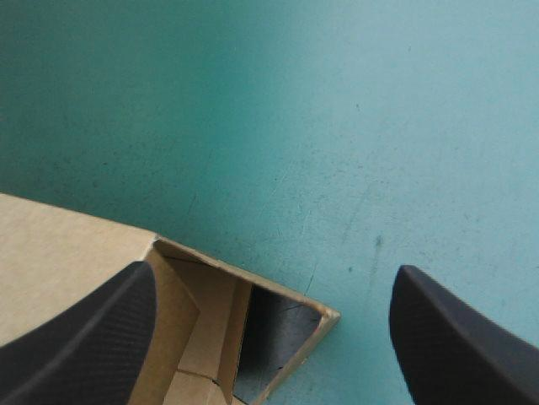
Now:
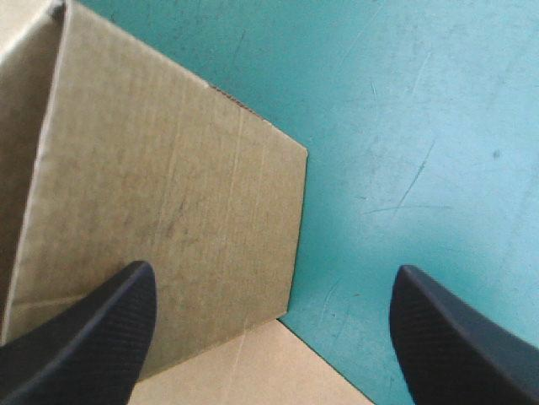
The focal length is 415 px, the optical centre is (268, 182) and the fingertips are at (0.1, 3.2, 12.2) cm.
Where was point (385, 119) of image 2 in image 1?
[288, 250]
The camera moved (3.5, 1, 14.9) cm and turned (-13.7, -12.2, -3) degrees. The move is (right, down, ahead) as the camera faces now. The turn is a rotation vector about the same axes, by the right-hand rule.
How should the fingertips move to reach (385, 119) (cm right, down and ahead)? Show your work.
Same point in image 1: (288, 250)
Lens distortion: small
Without the rotation = (288, 250) rotated by (13.7, 12.2, 3) degrees = (377, 154)
Parallax in y = 154 − 119 = 35 px
Pixels from centre = 154 − 182 = -28 px
Depth = (focal length × move down − pixels from centre × move ahead) ÷ parallax = (415 × 1 − (-28) × 14.9) ÷ 35 = (415 − (-417.2)) ÷ 35 = 832.2 ÷ 35 = 23.8 cm
Right of the camera = (x − centre x) × depth ÷ focal length = (385 − 268) × 23.8 ÷ 415 = 6.7 cm
Down from the camera = (y − centre y) × depth ÷ focal length = (119 − 182) × 23.8 ÷ 415 = -3.6 cm
Offset = (right, down, depth) − fingertips = (6.7, -3.6, 23.8) − (0.1, 3.2, 12.2) = (6.6, -6.8, 11.6) cm
Between the fingers? no
